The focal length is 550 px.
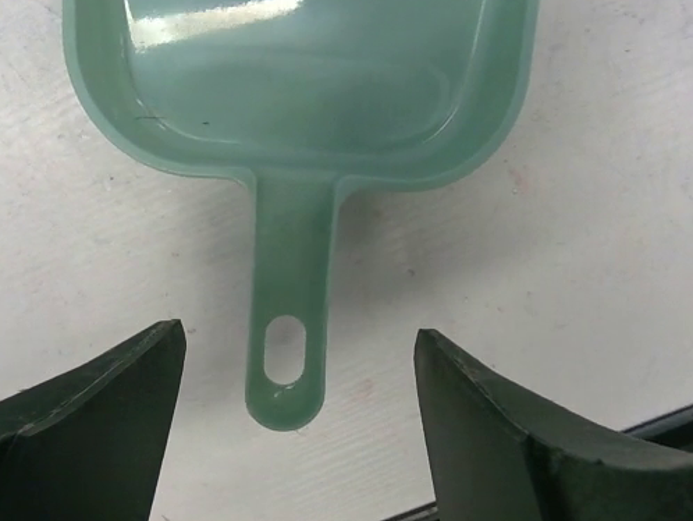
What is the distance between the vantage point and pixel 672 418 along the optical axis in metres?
0.25

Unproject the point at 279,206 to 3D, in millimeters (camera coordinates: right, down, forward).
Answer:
(-21, -16, 169)

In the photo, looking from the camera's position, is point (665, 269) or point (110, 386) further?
point (665, 269)

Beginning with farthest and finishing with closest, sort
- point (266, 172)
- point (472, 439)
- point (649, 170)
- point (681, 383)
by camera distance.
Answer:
1. point (681, 383)
2. point (649, 170)
3. point (266, 172)
4. point (472, 439)

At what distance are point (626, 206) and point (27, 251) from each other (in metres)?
0.23

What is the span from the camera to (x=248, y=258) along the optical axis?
20.4 centimetres

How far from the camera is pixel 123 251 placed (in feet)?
0.65

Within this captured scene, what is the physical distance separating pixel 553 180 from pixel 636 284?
2.30 inches

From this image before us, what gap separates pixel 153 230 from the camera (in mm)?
197

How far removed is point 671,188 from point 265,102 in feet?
0.51

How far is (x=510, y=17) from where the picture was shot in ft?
0.62

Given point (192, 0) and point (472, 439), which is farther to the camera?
point (192, 0)

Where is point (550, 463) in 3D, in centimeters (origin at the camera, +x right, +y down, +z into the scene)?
(2.4, 2.4, 6.6)

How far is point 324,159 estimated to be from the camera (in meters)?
0.20

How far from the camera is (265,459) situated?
23.0 cm

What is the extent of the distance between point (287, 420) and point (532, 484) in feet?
0.42

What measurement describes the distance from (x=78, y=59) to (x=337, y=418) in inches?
6.45

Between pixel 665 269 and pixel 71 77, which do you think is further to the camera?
pixel 665 269

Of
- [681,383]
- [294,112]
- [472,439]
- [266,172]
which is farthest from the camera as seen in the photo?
[681,383]

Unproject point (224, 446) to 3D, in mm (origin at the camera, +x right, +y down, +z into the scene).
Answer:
(-51, 78, 226)

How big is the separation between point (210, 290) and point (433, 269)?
0.09m

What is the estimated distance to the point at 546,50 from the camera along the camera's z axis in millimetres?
196

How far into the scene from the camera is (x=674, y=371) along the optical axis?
0.24 metres
